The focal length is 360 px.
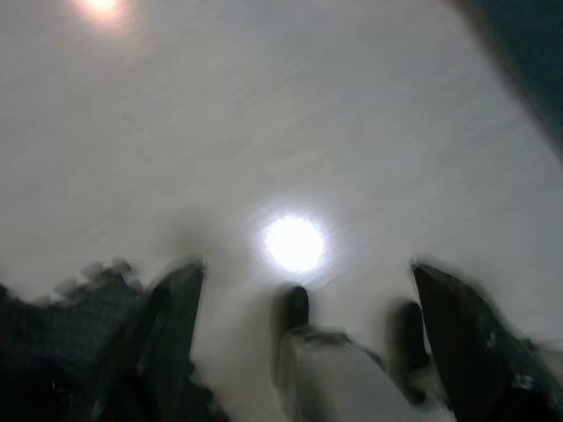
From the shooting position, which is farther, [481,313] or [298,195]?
[298,195]

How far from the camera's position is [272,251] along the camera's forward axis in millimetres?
707

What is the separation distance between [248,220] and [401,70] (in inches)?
21.06

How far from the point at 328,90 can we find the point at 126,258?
0.585 metres

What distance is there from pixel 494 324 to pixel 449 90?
0.944 metres

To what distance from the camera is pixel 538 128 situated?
0.869 metres

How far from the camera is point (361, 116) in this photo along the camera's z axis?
2.788 ft

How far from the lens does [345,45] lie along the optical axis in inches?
34.46

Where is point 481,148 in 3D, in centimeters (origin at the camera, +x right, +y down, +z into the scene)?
(48.3, -15.2, 87.4)

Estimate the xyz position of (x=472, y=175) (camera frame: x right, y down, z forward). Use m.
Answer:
(0.453, -0.084, 0.860)

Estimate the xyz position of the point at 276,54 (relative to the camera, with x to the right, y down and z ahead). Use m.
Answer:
(-0.019, -0.373, 0.860)

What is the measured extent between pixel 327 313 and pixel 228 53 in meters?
0.634

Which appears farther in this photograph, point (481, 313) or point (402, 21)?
point (402, 21)

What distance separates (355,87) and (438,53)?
0.236 metres

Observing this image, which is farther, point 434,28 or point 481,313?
point 434,28

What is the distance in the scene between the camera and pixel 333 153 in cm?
81.2

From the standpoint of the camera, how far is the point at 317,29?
0.874 meters

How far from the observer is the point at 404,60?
882mm

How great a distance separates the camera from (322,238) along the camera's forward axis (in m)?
0.729

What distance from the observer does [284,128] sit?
0.819 m

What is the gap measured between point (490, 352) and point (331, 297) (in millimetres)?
642
